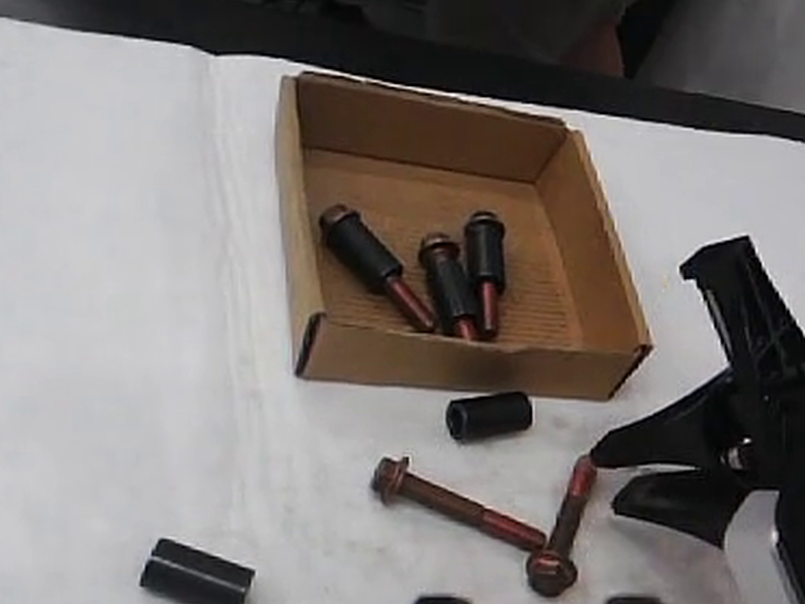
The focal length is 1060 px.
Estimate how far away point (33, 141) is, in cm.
46.7
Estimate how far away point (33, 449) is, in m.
0.38
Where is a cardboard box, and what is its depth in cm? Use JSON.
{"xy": [414, 159], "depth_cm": 54.6}
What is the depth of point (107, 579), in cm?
35.8
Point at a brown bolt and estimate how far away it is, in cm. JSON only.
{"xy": [394, 483], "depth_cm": 40.8}
